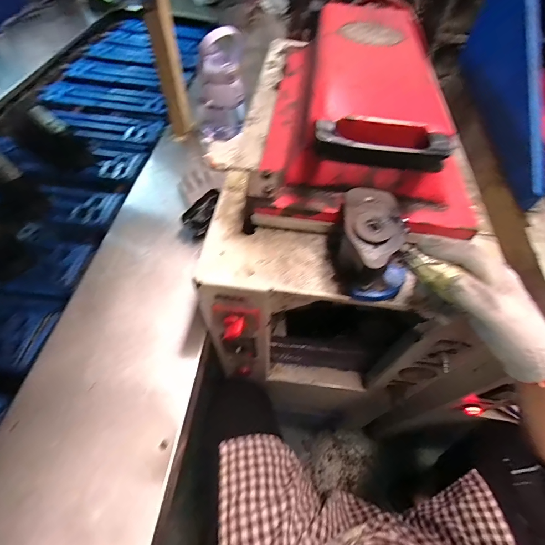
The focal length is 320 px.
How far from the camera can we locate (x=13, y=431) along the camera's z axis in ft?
1.42

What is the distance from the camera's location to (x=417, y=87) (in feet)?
1.37

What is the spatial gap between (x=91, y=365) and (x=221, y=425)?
1.413 ft

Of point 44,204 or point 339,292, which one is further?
point 44,204

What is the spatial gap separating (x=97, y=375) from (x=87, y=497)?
5.64 inches

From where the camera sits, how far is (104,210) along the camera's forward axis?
2.248 feet

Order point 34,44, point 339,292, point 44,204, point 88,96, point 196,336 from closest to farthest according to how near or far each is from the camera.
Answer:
point 339,292 < point 196,336 < point 44,204 < point 88,96 < point 34,44

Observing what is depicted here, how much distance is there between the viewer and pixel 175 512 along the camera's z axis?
1.02m

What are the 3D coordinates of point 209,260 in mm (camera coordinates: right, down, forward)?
(-78, -17, 401)

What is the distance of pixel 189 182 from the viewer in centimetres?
68.5

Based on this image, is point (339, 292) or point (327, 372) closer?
point (339, 292)

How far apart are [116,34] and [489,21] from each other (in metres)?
1.20

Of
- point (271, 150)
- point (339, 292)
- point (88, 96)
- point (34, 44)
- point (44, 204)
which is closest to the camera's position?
point (339, 292)

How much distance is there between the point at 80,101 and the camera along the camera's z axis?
0.92 m

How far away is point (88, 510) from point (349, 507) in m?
0.42

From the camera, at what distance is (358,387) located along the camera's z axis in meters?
0.69

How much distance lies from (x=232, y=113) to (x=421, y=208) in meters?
0.58

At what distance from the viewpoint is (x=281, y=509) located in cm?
48.9

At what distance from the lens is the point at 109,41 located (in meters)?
1.12

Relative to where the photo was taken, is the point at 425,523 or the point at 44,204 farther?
the point at 44,204

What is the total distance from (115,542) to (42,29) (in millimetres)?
1664

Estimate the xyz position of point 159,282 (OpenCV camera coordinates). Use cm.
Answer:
(-19.7, 1.5, 57.1)

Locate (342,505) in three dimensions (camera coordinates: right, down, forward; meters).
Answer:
(0.124, 0.407, 0.579)
